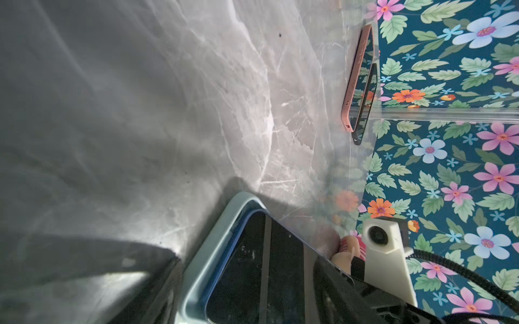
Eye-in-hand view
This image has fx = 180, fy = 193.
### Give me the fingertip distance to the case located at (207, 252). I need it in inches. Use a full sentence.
Measured from the fingertips, the case located at (207, 252) is 0.9 in away.

